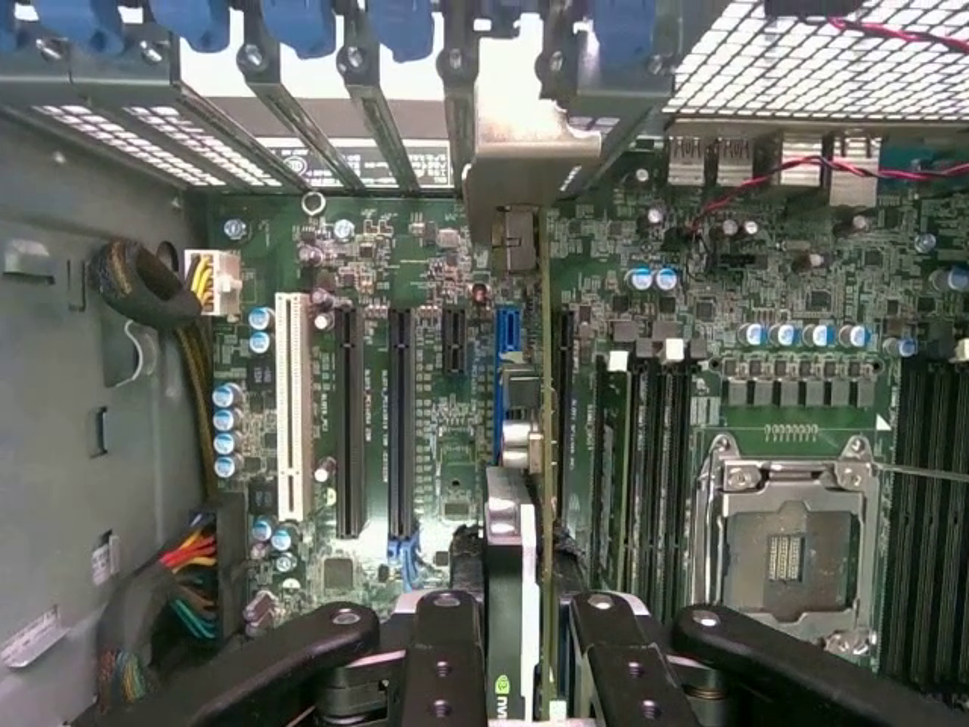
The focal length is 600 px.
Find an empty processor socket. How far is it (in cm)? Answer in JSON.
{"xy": [786, 546], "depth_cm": 24.2}
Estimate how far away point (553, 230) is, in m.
0.232
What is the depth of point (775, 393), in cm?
23.5
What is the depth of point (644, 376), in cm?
23.1
